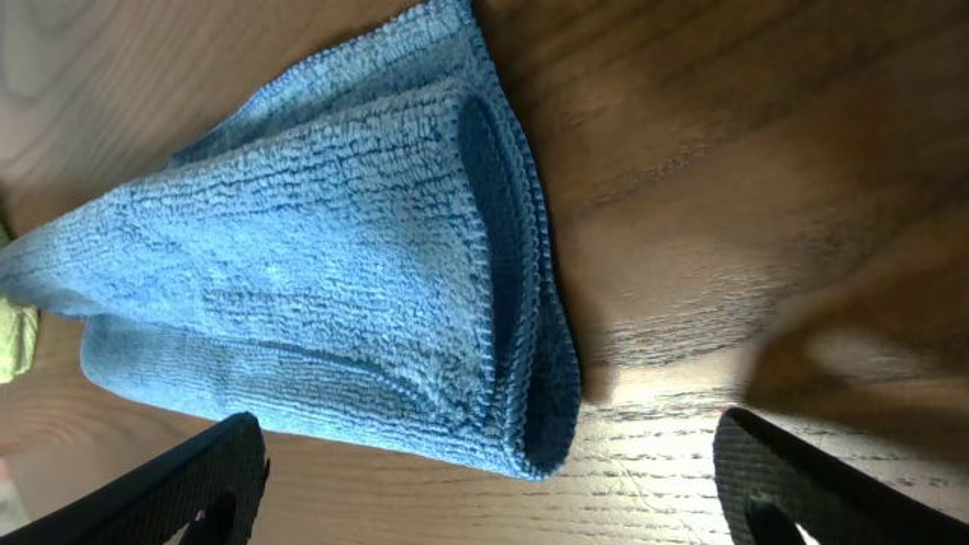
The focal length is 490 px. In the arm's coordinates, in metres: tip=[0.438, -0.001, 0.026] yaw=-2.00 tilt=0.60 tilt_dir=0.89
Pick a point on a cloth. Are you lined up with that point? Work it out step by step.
Cloth: at (305, 279)
Going straight down, the gripper lands at: (512, 419)
Error right in the picture: about -0.078 m
Error up in the picture: about 0.015 m
Picture right, in the arm's axes = (cos(yaw), sin(yaw)) = (cos(-2.00), sin(-2.00)) = (-0.416, -0.909)
Picture up, in the arm's axes = (-sin(yaw), cos(yaw)) = (0.909, -0.416)
Move = error right * picture right + error up * picture up = -0.078 * (-0.416, -0.909) + 0.015 * (0.909, -0.416) = (0.046, 0.065) m
Target = tip + move = (0.438, -0.001) + (0.046, 0.065) = (0.484, 0.064) m
Distance to move = sqrt(0.046^2 + 0.065^2) = 0.080 m
Lined up (within 0.02 m)? 0.080 >= 0.02, so no
